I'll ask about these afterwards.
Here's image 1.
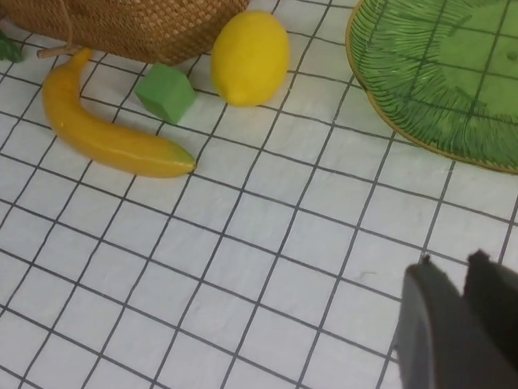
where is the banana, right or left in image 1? left
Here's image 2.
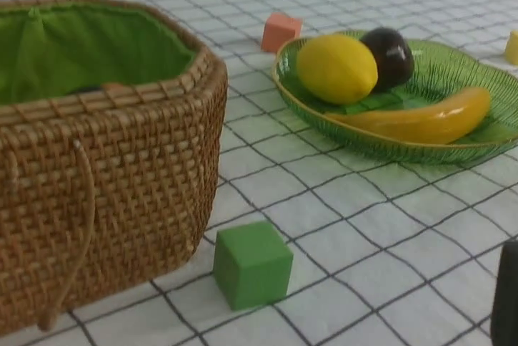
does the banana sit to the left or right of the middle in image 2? right
